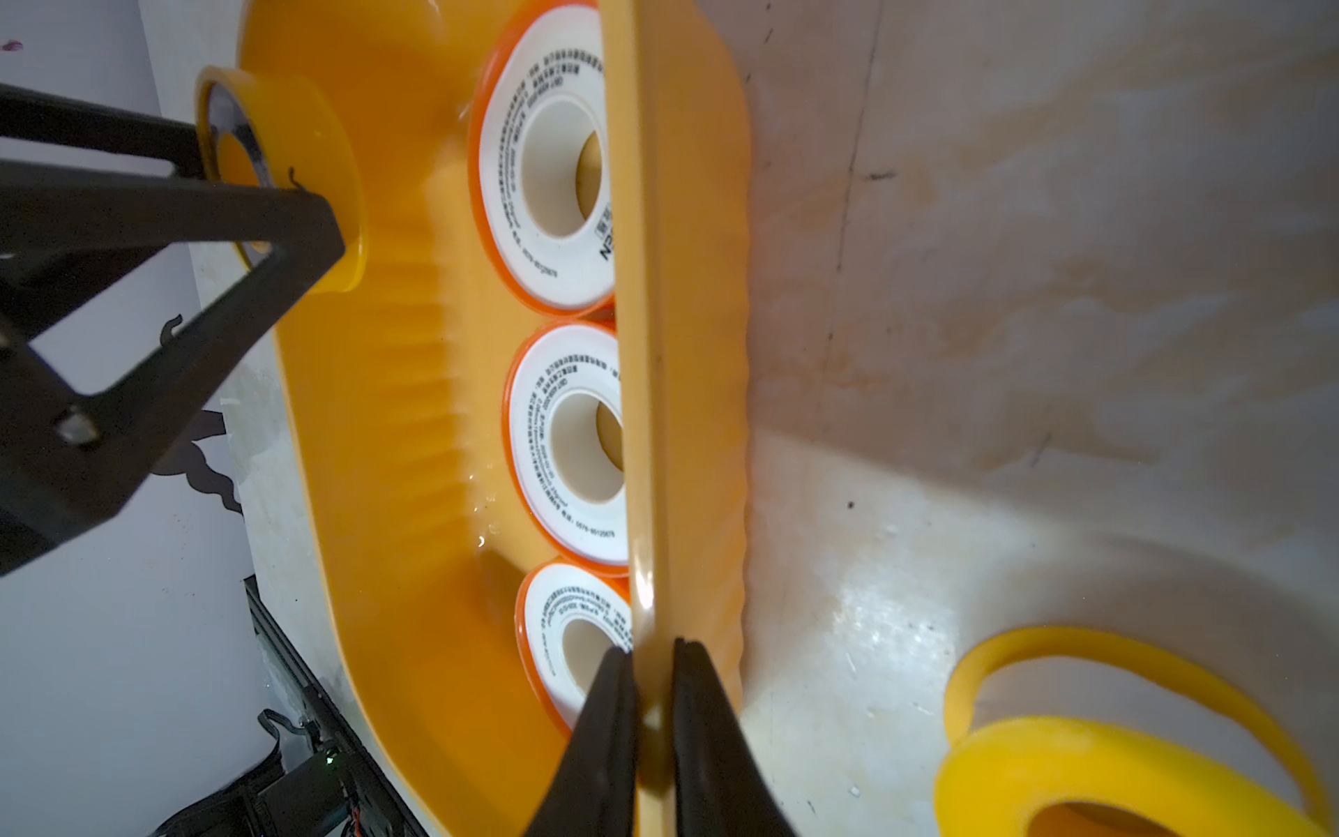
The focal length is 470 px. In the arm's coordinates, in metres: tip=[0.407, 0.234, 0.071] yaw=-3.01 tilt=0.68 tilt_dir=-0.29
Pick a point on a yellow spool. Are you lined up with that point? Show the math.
Yellow spool: at (1123, 760)
Where the gripper would land if lowered straight down: (770, 557)
Error right in the image ≈ 0.072 m
Error up in the image ≈ 0.002 m
Image right, in the arm's axes = (cos(yaw), sin(yaw)) = (cos(-3.01), sin(-3.01)) = (-0.991, -0.131)
Image up, in the arm's axes = (-sin(yaw), cos(yaw)) = (0.131, -0.991)
Move = error right * image right + error up * image up = 0.072 * (-0.991, -0.131) + 0.002 * (0.131, -0.991) = (-0.071, -0.011) m
Goal = tip + move = (0.407, 0.234) + (-0.071, -0.011) = (0.336, 0.223) m
Length of the move = sqrt((-0.071)^2 + (-0.011)^2) = 0.072 m
Lined up (within 0.02 m)? 0.072 >= 0.02, so no
